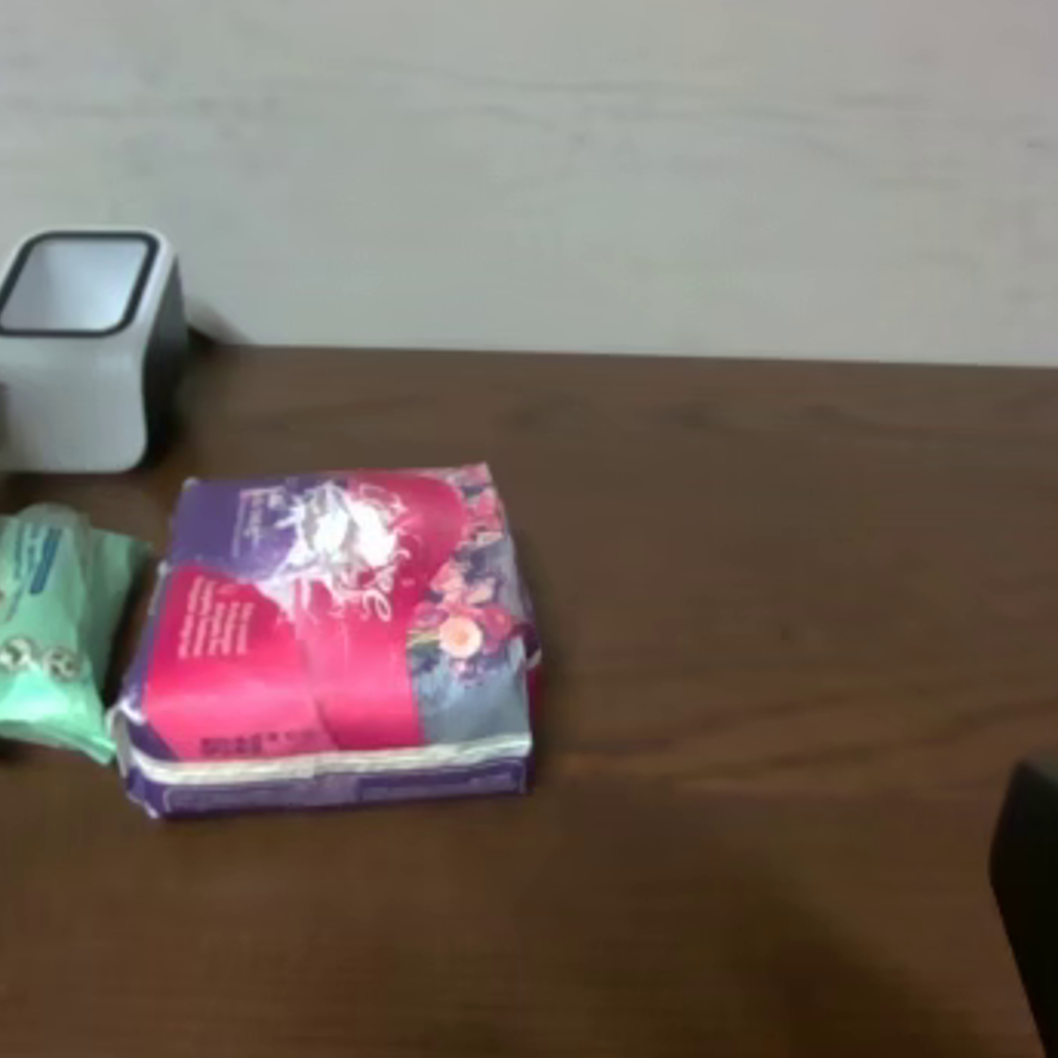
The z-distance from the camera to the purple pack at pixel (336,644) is 29.2 centimeters.
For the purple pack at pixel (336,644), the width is 11.8 centimeters.
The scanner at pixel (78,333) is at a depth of 46.4 centimeters.
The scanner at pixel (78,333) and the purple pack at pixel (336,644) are 25.5 centimeters apart.
